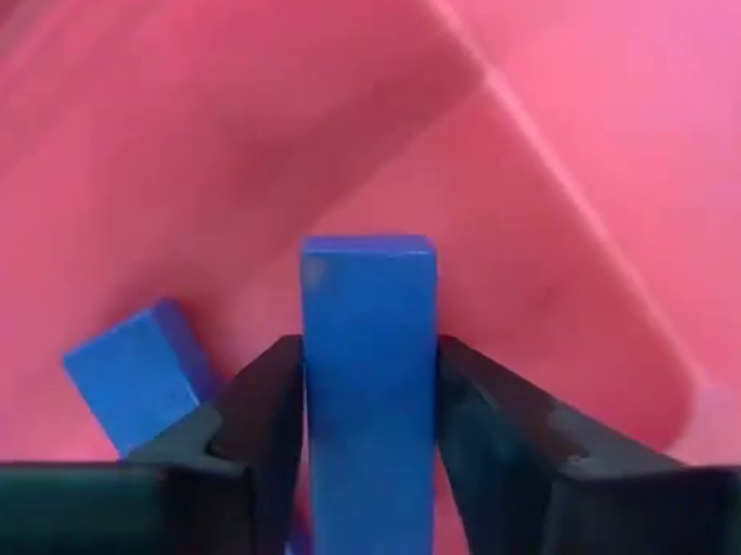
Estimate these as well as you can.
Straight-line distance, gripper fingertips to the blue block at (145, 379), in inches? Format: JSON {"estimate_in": 1.9}
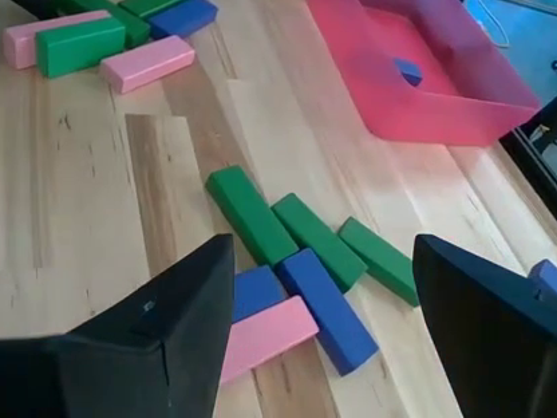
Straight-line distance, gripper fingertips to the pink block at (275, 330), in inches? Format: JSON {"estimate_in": 5.8}
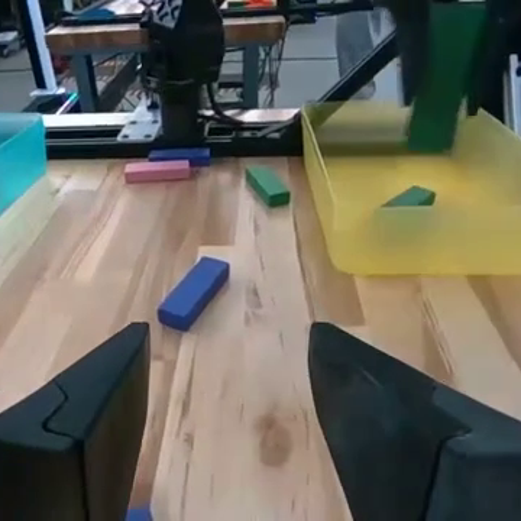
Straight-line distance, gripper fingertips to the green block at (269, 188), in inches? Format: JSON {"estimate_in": 15.8}
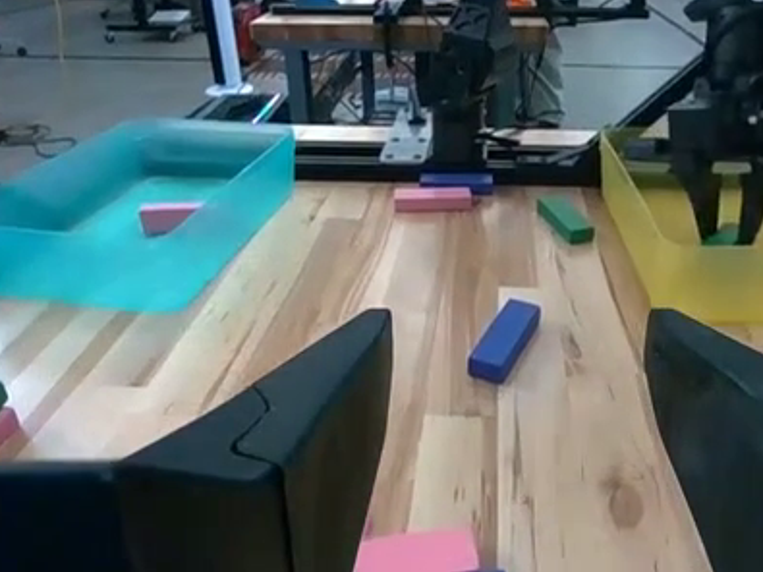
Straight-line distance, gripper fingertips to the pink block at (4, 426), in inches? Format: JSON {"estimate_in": 14.7}
